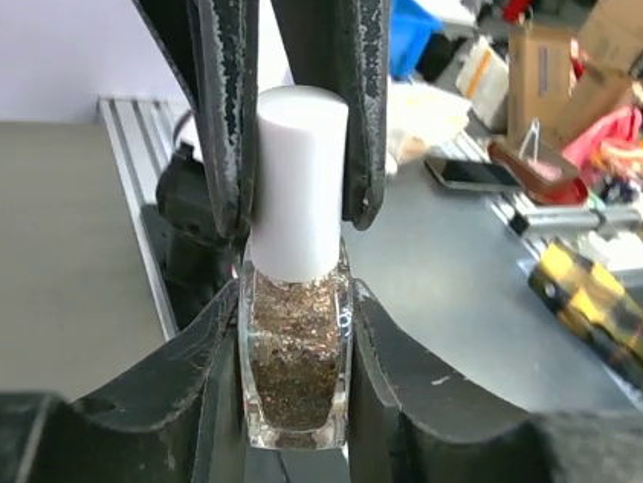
pixel (64, 370) vs pixel (127, 473) depth delta - 42 centimeters
pixel (84, 321) z distance from camera - 50 centimeters
camera depth of pixel (248, 356) - 11 centimeters
pixel (538, 373) or pixel (468, 171) farther away - pixel (468, 171)
